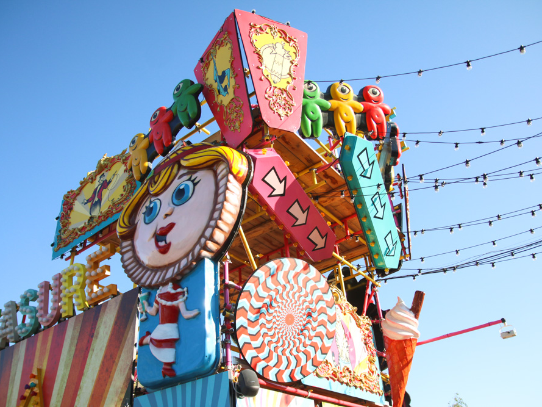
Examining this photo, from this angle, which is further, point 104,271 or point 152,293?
point 104,271

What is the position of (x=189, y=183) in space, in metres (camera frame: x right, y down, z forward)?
(-1.65, -0.40, 11.13)

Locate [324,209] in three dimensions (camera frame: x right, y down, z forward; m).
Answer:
(1.37, 0.16, 14.11)

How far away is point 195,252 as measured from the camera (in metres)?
9.90

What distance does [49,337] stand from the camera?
13767 millimetres

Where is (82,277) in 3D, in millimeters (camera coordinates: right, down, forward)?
(-4836, 1904, 14061)

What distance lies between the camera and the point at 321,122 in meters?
12.9

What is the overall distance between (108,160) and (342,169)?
838cm

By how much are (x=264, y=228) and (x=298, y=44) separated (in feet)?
15.0

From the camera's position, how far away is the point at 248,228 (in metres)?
14.1

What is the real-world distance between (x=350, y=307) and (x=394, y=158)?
14.1ft

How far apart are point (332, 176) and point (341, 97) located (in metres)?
1.95

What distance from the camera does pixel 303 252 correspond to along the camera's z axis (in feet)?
40.8

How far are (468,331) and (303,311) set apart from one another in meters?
4.42

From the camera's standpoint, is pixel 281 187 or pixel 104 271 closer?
pixel 281 187

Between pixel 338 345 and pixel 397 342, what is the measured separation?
5.39 feet

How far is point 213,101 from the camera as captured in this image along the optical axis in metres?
12.6

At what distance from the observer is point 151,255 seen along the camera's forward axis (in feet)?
35.5

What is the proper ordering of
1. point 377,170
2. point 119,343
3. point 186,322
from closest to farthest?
point 186,322, point 119,343, point 377,170

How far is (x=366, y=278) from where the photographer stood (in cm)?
1496

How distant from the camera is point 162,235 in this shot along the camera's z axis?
1082cm

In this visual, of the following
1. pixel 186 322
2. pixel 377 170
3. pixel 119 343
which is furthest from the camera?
pixel 377 170

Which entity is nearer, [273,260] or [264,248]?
[273,260]
